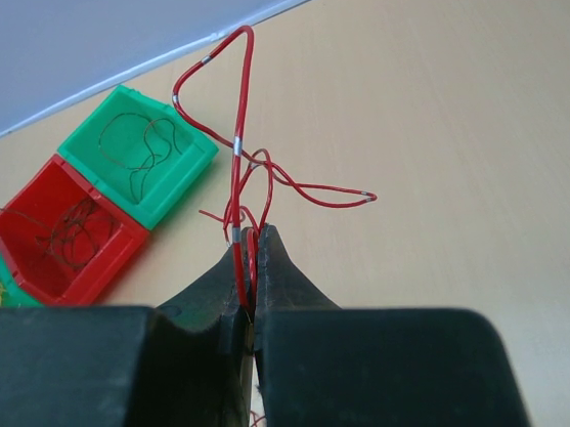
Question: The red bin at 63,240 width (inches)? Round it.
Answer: about 5 in

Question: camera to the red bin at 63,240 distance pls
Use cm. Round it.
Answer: about 52 cm

